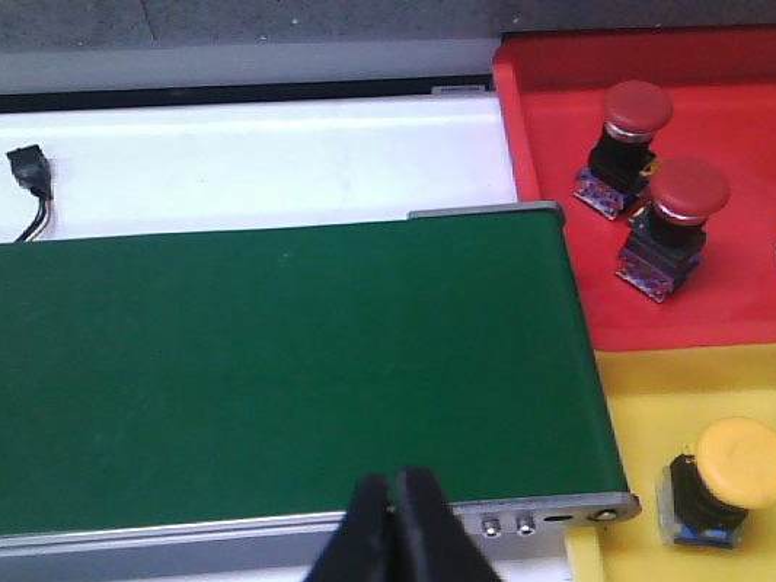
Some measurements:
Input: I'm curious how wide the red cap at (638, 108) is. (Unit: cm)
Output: ~3.6 centimetres
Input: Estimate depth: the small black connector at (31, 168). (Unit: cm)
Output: ~46.2 centimetres
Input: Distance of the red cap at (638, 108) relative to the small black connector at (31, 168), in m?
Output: ~0.370 metres
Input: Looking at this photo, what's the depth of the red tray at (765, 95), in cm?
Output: ~49.9 centimetres
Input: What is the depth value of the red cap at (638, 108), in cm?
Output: ~38.8 centimetres
